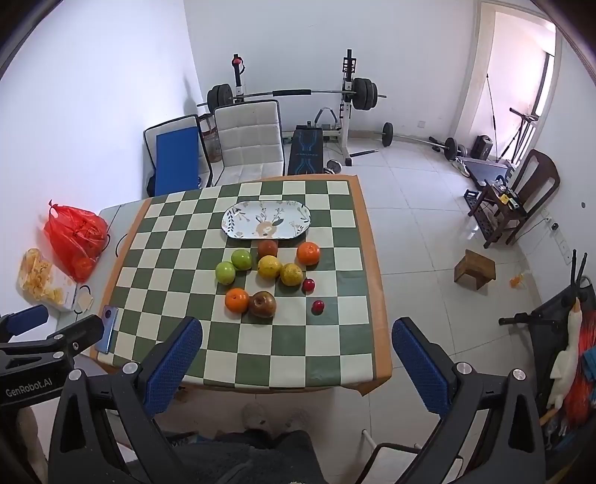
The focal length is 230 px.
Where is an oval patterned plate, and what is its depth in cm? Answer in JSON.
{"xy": [253, 219], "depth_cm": 69.6}
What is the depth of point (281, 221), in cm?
68.7
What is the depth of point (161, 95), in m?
1.167
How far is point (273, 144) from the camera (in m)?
1.269
